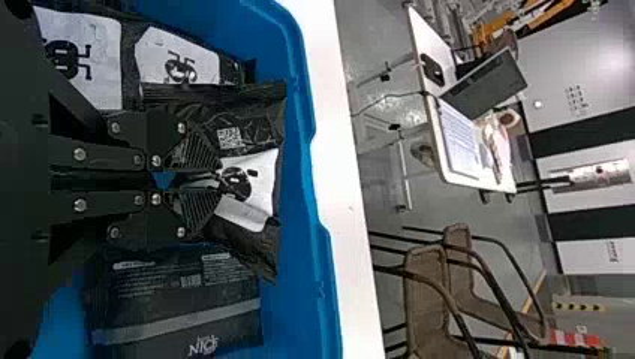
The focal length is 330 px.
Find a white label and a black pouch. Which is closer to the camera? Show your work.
White label: pixel (80, 35), depth: about 18.5 cm
Black pouch: pixel (172, 299), depth: about 20.7 cm
Compare the depths: 18.5 < 20.7
Closer: white label
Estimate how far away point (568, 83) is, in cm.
694.0
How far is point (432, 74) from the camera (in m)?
1.04
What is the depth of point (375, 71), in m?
1.22
